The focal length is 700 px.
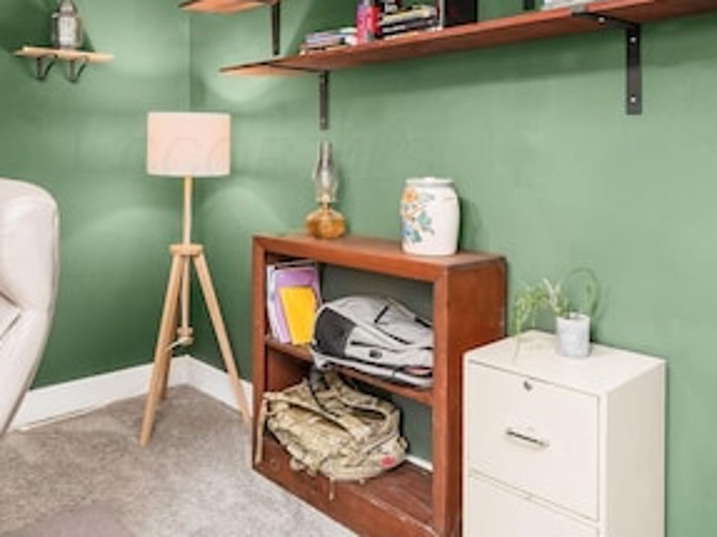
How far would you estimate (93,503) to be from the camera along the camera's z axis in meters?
2.54

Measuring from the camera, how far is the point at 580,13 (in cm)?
176

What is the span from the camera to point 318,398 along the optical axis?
2684 mm

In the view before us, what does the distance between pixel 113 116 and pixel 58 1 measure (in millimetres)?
591

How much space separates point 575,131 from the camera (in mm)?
2129

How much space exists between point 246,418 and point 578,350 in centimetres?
170

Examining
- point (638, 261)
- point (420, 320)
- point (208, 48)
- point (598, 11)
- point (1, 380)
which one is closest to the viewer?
point (1, 380)

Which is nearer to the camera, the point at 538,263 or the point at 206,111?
the point at 538,263

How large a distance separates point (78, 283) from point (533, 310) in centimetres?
209

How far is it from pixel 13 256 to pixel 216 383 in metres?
2.34

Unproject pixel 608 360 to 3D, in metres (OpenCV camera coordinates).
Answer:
(0.64, 0.22, 2.02)

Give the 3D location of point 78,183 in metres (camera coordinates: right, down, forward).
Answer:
(-1.33, -0.40, 3.17)

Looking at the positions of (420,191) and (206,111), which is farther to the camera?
(206,111)

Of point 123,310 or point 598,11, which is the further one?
point 123,310

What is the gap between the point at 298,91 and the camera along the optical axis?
9.75 ft

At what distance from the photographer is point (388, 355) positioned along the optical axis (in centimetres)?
232

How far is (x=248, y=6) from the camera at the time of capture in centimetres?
304

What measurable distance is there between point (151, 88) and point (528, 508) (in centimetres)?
252

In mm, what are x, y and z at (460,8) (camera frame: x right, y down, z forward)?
(310, -809, 2127)

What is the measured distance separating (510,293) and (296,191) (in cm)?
112

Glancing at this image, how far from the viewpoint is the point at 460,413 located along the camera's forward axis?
2217mm

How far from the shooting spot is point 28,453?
9.44 ft

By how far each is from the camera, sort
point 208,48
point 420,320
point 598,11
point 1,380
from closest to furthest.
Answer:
point 1,380
point 598,11
point 420,320
point 208,48
